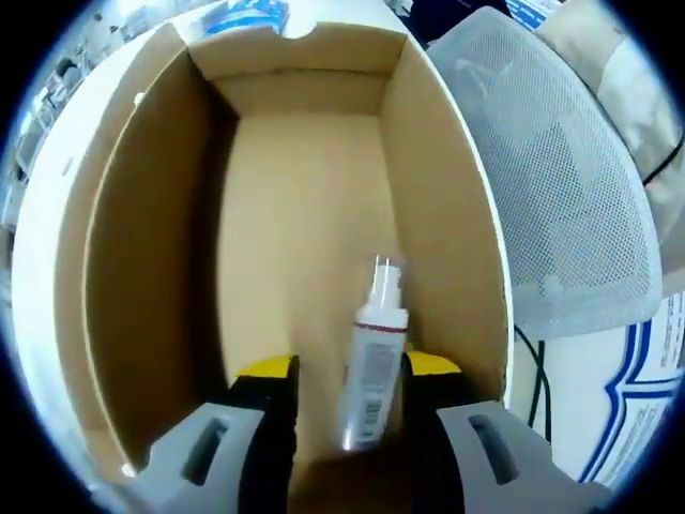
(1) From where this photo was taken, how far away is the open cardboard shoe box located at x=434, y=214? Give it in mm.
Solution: 107 millimetres
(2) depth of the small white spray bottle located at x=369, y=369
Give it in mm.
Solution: 102 millimetres
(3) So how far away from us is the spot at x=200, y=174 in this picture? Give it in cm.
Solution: 13.1 centimetres
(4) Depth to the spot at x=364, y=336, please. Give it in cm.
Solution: 10.7 centimetres
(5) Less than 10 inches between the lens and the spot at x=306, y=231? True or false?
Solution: true
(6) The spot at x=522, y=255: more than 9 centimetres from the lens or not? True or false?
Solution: true
